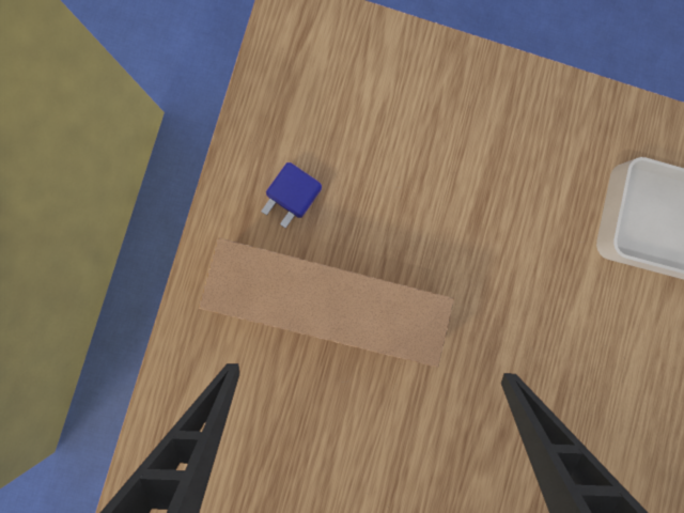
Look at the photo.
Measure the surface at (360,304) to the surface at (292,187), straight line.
0.13 meters

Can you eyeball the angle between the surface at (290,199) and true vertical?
89°

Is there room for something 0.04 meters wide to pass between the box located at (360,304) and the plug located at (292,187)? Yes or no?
No

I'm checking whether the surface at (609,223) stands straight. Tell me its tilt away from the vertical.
0°

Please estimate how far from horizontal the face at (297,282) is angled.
0°

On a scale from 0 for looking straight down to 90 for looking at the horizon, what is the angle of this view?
5°

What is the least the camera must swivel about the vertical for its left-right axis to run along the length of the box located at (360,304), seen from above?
14°

